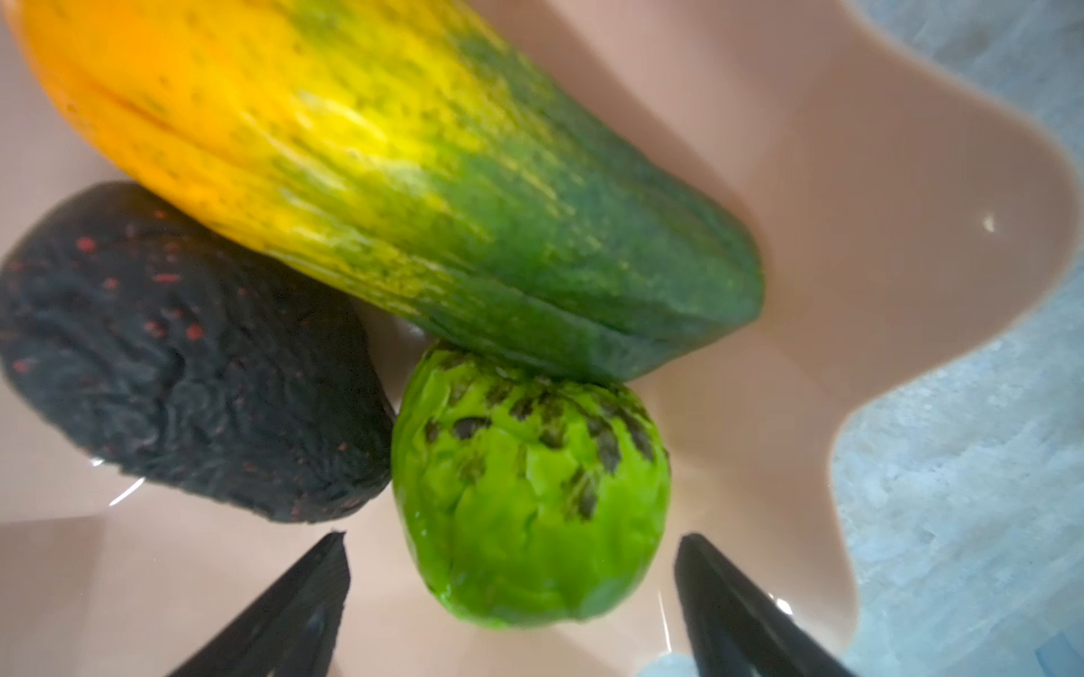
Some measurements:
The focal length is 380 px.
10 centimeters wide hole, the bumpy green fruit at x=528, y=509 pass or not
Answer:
Yes
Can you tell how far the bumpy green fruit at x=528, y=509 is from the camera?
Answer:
Estimated at 6.7 centimeters.
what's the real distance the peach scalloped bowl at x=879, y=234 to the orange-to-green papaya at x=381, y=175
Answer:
I'd say 8.6 centimeters.
